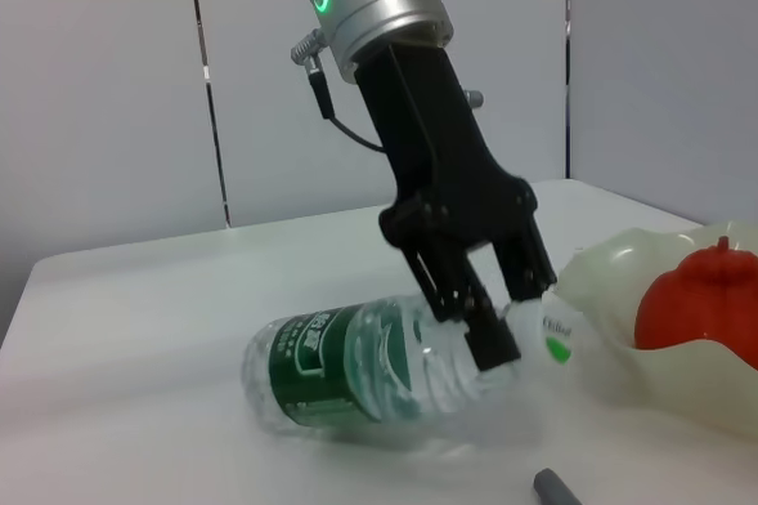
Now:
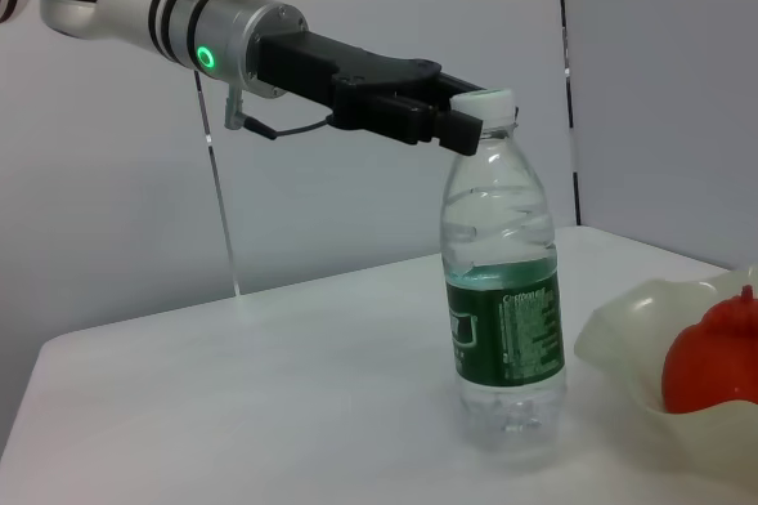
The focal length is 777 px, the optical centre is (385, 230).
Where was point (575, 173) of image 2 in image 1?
[568, 128]
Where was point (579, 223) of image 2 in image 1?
[568, 176]
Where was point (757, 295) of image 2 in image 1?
[733, 247]
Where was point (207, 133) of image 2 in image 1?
[205, 64]
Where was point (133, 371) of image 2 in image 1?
[125, 292]
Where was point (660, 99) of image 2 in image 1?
[656, 56]
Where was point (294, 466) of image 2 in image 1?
hidden
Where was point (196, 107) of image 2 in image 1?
[194, 37]
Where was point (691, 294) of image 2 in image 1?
[670, 245]
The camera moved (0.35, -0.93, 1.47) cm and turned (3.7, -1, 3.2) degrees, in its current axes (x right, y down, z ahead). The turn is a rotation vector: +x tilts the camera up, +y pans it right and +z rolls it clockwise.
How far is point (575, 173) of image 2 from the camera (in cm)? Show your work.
Same point in image 1: (568, 128)
Lens distortion: small
Corrected for the turn = (568, 128) rotated by (-3.7, 1, -3.2) degrees = (576, 168)
Parallax in y = 168 - 173 = -5 px, too small to triangulate
Depth ≈ 90.4 cm
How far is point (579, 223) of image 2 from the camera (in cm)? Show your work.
Same point in image 1: (568, 176)
Lens distortion: small
Corrected for the turn = (568, 176) rotated by (-3.7, 1, -3.2) degrees = (580, 216)
Parallax in y = 216 - 223 = -7 px, too small to triangulate
Depth ≈ 91.7 cm
